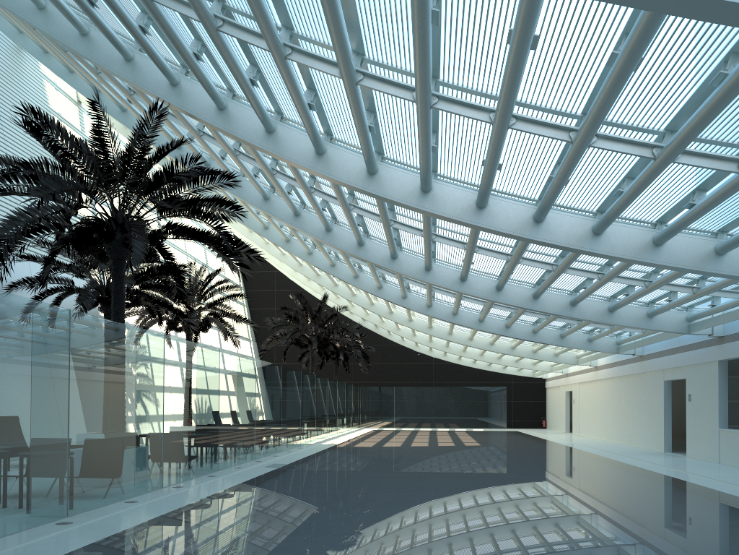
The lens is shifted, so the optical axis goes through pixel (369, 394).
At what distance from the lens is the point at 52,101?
21980 mm

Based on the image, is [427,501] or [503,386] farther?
[503,386]

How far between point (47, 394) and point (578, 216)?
8240 mm

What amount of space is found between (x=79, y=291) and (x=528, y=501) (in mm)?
13453

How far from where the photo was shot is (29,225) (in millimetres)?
10086

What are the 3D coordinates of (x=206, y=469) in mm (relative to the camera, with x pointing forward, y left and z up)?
(12876, 3345, -1525)

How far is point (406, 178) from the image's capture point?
34.4 ft

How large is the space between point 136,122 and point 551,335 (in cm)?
1470

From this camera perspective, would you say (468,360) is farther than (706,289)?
Yes

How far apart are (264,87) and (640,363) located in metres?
16.8

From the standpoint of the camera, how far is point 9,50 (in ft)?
65.7

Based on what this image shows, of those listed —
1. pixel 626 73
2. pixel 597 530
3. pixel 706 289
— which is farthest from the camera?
pixel 706 289

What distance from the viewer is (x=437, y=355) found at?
40.6 meters

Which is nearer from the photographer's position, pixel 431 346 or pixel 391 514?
pixel 391 514

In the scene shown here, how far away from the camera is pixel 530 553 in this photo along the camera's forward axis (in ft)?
20.8

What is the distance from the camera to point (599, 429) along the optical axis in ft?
90.6

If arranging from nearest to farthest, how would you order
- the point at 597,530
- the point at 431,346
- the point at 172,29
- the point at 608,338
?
1. the point at 597,530
2. the point at 172,29
3. the point at 608,338
4. the point at 431,346

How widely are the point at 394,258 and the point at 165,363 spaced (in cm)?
765

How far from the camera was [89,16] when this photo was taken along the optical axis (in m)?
9.74

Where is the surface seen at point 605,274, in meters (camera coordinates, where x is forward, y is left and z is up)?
(12.81, -4.81, 2.45)

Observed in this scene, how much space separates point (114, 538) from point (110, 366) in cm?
299

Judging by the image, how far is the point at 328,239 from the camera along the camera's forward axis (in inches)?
660

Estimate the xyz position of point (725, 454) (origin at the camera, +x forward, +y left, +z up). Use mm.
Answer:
(15665, -8867, -1496)
